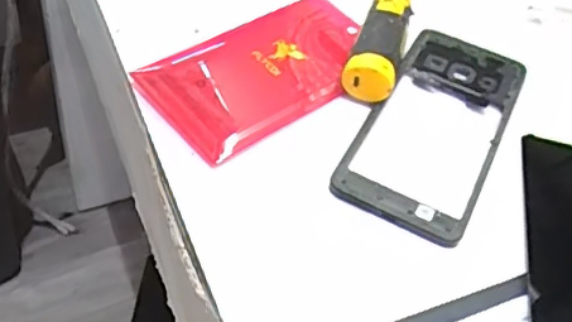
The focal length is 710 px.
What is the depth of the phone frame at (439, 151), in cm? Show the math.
Edge pixels: (464, 40), (390, 222)
Physical span ≈ 12.0 cm
Span in the image = sqrt((464 - 390)^2 + (222 - 40)^2) = 196 px
Depth = focal length * physical span / span in the image = 710 * 12.0 / 196 = 43.5 cm
